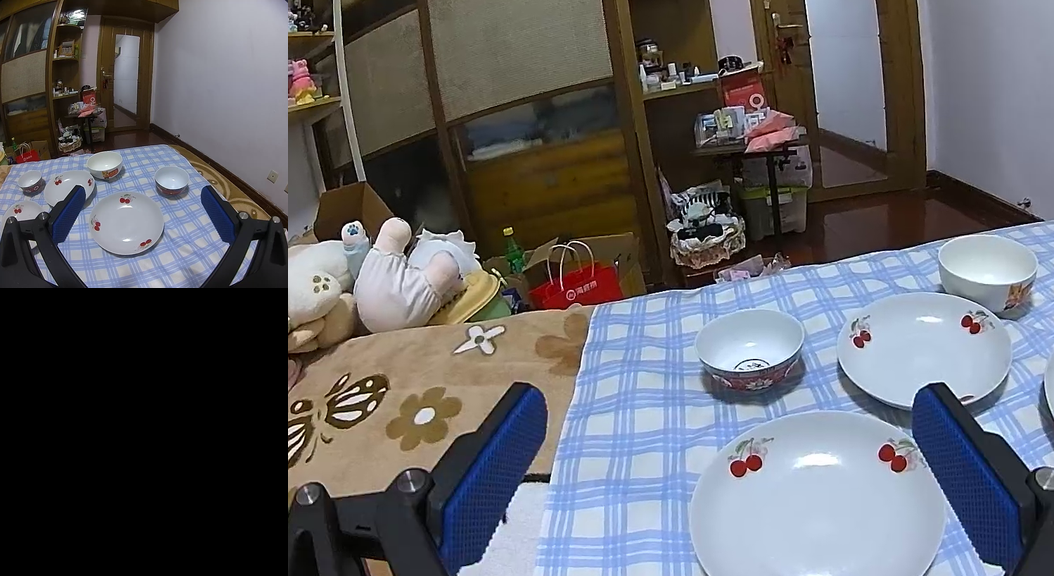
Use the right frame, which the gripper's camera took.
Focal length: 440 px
- lens-to-small red-patterned bowl at 751,352 distance (inches): 19
- the small red-patterned bowl at 751,352 span across (inches): 4
- estimated depth of the wardrobe at 512,35 (inches): 47
- camera depth of the cluttered small table at 758,148 (inches): 51
- Euclidean distance the blue checked cloth at 631,437 to the small red-patterned bowl at 751,352 (inches): 7
